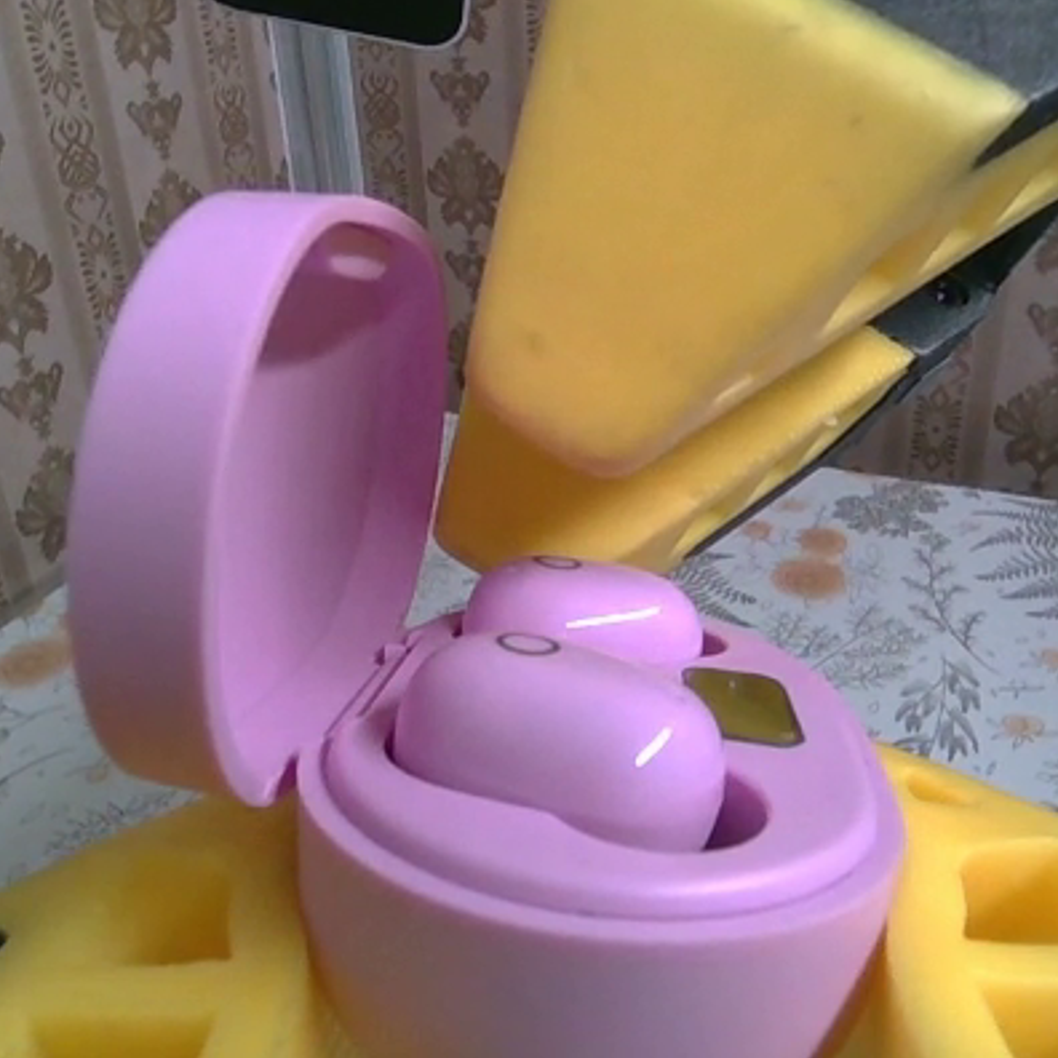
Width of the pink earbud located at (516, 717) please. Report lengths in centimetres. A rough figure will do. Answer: approximately 1 cm
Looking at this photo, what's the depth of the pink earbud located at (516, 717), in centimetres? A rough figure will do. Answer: approximately 7 cm
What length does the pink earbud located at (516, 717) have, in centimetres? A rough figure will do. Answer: approximately 2 cm
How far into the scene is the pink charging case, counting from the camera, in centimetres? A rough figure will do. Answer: approximately 8 cm
